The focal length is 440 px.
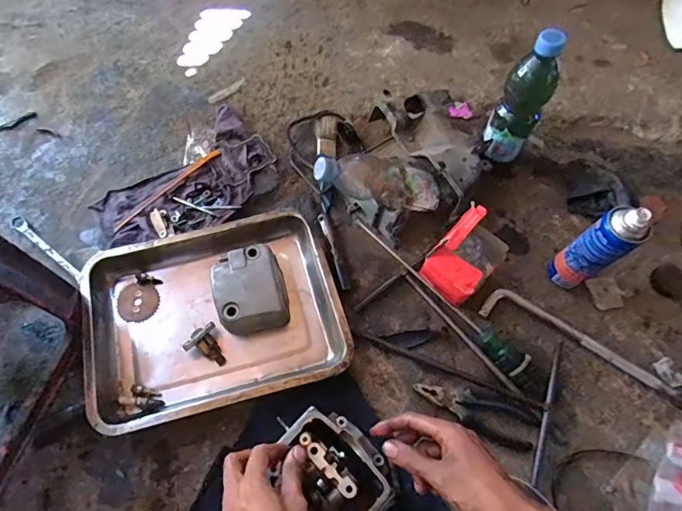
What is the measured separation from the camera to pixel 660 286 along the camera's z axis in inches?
27.61

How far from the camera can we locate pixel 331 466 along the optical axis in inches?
18.65

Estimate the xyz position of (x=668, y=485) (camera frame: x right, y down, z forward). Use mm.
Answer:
(395, 281, 573)

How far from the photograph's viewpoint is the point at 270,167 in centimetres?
74.4

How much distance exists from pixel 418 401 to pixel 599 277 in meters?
0.345

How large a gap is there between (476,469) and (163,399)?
15.60 inches

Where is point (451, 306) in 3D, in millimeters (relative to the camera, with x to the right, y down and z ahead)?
(156, 73, 648)

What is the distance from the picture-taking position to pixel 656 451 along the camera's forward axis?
0.591m

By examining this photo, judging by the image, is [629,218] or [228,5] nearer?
[629,218]

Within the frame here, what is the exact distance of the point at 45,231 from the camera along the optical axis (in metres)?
0.700

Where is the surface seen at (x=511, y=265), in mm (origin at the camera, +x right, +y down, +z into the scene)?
(259, 15, 699)

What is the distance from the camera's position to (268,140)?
77.0 centimetres

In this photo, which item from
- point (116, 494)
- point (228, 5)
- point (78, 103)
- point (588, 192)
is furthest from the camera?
point (228, 5)

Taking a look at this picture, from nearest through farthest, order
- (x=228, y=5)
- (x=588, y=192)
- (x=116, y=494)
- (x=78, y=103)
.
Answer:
(x=116, y=494)
(x=588, y=192)
(x=78, y=103)
(x=228, y=5)

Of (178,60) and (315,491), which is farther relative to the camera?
(178,60)

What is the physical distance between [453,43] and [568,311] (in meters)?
0.558

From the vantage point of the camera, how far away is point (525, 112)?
658 mm

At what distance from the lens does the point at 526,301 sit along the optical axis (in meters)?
0.662

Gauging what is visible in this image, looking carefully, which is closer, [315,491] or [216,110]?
[315,491]

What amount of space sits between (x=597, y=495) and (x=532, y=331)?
211mm

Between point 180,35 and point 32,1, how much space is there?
1.197ft

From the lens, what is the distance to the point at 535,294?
690 mm

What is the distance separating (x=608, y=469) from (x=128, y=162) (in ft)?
2.827
